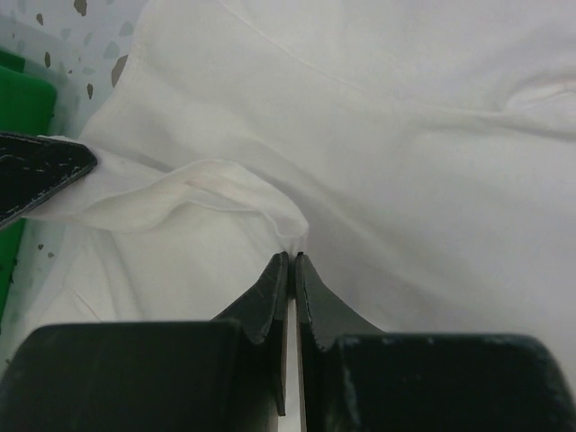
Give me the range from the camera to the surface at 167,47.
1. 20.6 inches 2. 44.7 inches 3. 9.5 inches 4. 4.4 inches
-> 3
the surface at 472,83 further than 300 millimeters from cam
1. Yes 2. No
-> 2
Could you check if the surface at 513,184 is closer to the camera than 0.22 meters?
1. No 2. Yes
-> 2
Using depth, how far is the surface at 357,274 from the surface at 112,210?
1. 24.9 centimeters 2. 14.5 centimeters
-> 2
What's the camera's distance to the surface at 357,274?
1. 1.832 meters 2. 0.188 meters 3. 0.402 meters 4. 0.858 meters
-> 2
